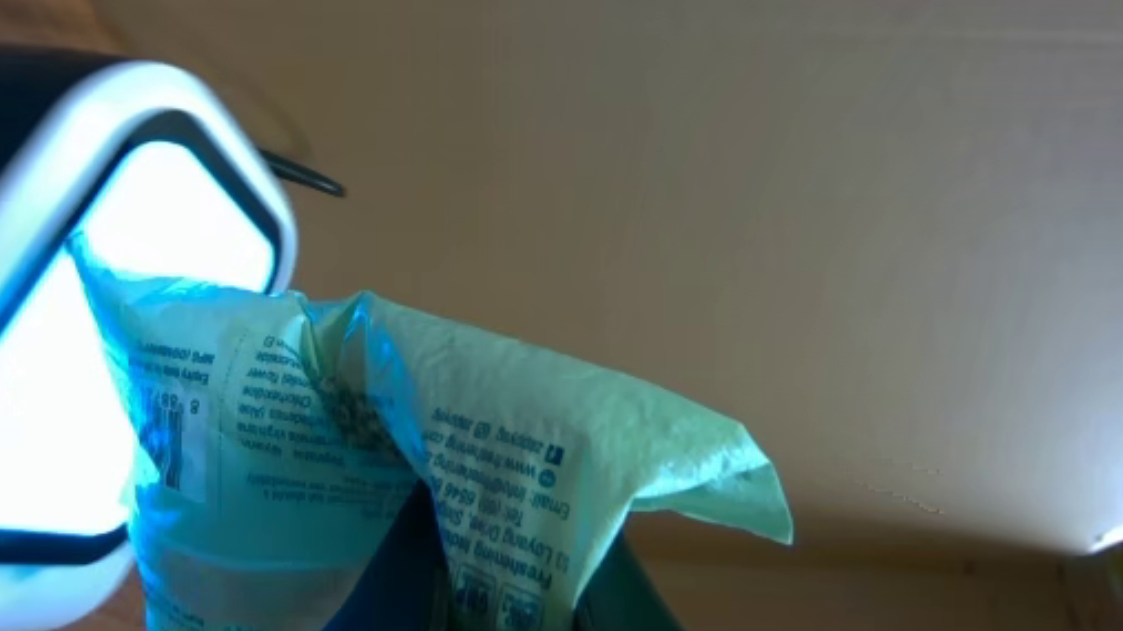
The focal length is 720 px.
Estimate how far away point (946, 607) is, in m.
0.787
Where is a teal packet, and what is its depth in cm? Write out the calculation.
Pixel: (304, 401)
Endpoints: (140, 438), (749, 438)
Apparent span = 749 - 140 = 609 px
Physical span: about 8.6 cm
Depth = focal length * physical span / apparent span = 720 * 8.6 / 609 = 10.2 cm
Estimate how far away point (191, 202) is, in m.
0.149
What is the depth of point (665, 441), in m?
0.081
